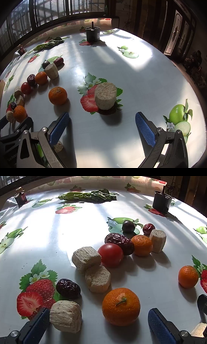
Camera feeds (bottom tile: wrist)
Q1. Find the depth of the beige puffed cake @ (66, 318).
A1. 0.078 m

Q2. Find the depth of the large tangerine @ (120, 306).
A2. 0.085 m

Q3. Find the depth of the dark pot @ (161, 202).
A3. 0.296 m

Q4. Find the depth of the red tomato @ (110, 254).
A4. 0.135 m

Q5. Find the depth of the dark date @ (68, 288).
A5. 0.109 m

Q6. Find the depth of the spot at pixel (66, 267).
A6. 0.147 m

